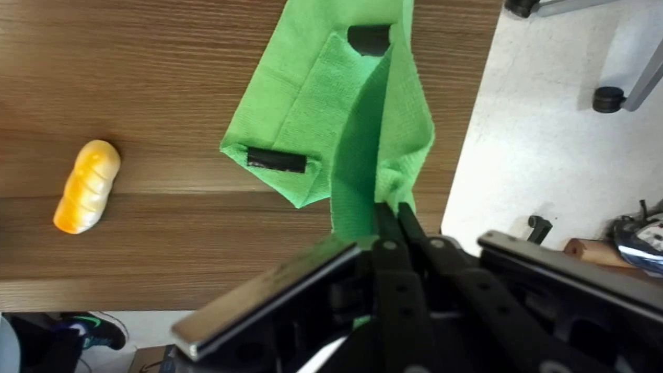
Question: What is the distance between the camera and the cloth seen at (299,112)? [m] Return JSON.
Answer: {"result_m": 0.309}

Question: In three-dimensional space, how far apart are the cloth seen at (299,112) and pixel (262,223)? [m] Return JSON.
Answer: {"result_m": 0.123}

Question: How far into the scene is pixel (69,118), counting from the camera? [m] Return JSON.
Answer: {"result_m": 0.308}

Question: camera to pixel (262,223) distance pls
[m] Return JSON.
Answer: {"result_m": 0.373}

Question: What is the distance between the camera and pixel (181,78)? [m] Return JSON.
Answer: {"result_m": 0.295}

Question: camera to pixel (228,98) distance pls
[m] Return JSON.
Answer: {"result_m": 0.305}

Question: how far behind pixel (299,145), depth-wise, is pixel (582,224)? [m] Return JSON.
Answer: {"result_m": 0.970}

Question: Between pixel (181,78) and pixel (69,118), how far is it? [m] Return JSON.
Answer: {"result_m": 0.100}

